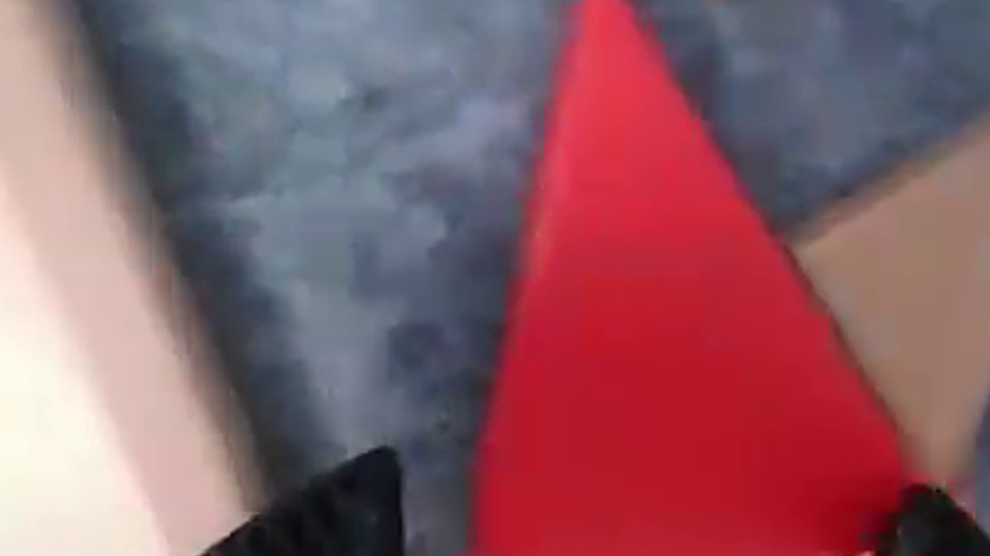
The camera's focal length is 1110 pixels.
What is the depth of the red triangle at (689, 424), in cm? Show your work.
Physical size ~ 4.7 cm
Endpoints: (496, 385), (907, 468)
Apparent size = sqrt((907 - 496)**2 + (468 - 385)**2) = 419 px
Depth = focal length * physical size / apparent size = 1110 * 4.7 / 419 = 12.5 cm
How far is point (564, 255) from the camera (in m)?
0.116
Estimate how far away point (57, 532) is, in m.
0.133
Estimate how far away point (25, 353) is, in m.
0.127
